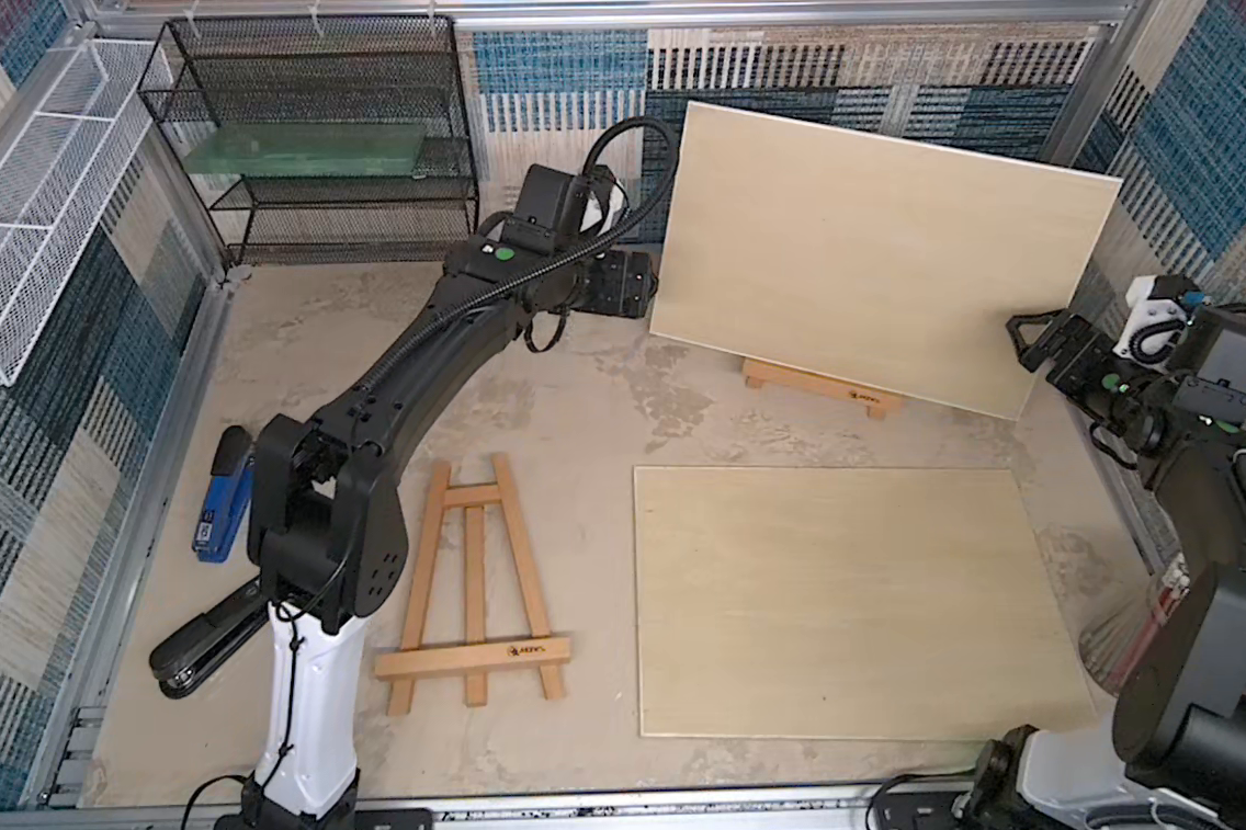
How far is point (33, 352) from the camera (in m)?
0.697
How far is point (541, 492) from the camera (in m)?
0.990
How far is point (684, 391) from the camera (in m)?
1.075
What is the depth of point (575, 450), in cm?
102.4
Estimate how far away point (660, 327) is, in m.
1.060
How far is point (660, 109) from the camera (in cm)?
109.8
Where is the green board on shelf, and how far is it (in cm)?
(235, 147), 100.3 cm
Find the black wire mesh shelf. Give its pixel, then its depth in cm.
(294, 133), 108.4 cm
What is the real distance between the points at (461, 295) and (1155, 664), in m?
0.509
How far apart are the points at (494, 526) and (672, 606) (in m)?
0.219
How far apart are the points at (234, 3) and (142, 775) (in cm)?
81.5
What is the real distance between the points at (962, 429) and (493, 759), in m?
0.677
